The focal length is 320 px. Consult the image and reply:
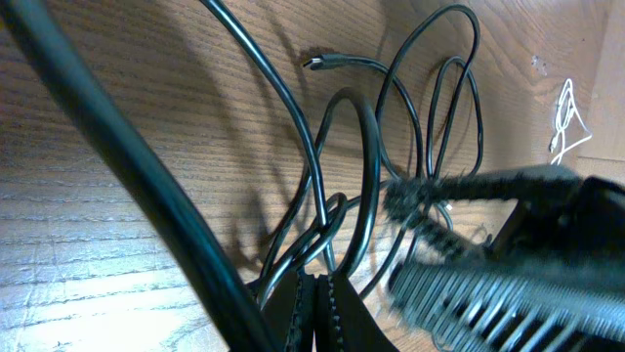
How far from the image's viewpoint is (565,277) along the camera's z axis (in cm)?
7.8

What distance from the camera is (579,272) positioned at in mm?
80

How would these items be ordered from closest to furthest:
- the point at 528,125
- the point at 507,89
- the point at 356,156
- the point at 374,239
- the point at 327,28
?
the point at 327,28
the point at 356,156
the point at 374,239
the point at 507,89
the point at 528,125

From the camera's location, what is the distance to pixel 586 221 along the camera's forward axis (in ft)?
0.408

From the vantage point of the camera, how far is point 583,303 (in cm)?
7.3

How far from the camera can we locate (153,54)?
11.9cm

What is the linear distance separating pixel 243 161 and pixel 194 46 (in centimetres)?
5.4

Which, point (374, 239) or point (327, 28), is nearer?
point (327, 28)

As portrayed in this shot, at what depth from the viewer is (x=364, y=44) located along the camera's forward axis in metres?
0.197

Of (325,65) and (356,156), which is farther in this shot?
(356,156)

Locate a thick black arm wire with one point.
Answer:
(127, 176)

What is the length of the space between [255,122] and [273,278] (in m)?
0.078

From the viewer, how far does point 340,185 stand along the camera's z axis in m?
0.204

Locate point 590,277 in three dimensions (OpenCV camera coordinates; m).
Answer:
(0.069, 0.025, 0.078)

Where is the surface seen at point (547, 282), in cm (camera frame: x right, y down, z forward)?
(5.8, 2.6, 7.8)

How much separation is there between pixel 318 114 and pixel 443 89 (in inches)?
5.87

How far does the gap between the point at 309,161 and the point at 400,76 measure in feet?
0.355

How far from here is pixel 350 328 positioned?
62 mm
